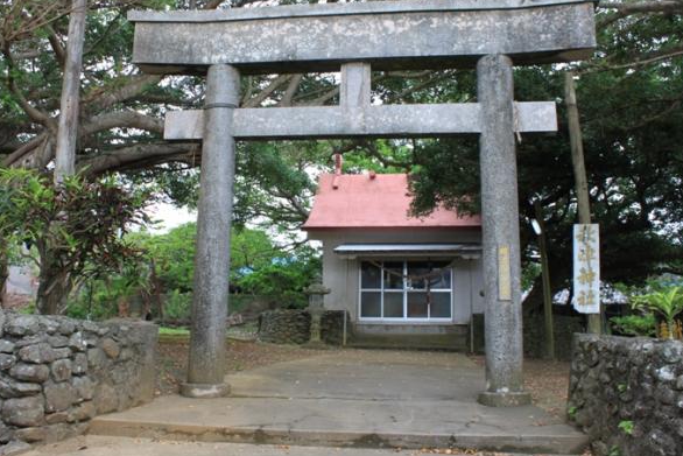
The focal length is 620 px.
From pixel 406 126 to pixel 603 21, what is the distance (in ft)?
14.1

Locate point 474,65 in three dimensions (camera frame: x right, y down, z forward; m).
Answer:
(1.65, -2.01, 7.68)

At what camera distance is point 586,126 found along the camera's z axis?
12.0m

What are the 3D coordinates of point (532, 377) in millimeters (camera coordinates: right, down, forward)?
(3358, 2630, 11020)

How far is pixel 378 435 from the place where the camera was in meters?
5.58

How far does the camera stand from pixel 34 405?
529 cm

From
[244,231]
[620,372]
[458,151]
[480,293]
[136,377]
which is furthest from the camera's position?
[244,231]

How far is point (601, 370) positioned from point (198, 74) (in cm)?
588

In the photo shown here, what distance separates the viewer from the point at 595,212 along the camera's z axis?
609 inches

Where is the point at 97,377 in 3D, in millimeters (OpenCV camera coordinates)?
(-2364, 1444, 5944)

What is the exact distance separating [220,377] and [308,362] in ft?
14.8

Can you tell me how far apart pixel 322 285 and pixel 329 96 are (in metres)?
7.51

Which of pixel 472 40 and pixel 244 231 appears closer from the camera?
pixel 472 40

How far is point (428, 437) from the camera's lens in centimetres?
556

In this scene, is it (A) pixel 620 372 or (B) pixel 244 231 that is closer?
(A) pixel 620 372

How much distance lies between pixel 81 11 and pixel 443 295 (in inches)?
517

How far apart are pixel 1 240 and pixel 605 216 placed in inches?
525

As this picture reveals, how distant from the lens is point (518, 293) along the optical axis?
274 inches

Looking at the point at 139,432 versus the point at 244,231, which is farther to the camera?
the point at 244,231

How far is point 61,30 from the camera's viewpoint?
34.2 ft

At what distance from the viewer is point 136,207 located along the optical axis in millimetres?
6613

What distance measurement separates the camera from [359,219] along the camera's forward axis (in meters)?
18.9

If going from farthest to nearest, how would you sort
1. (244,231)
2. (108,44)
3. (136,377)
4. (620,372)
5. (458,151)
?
(244,231)
(458,151)
(108,44)
(136,377)
(620,372)
